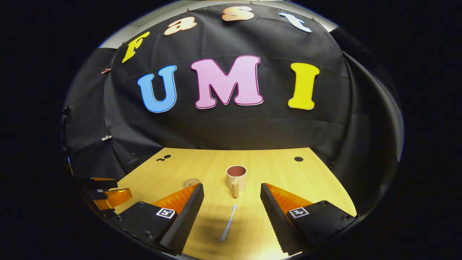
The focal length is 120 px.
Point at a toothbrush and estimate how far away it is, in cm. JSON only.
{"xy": [235, 207], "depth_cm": 31.9}
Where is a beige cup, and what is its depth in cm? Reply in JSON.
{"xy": [236, 172], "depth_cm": 43.1}
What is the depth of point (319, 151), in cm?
64.0
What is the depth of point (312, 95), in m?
0.495
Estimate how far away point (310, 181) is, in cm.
36.0
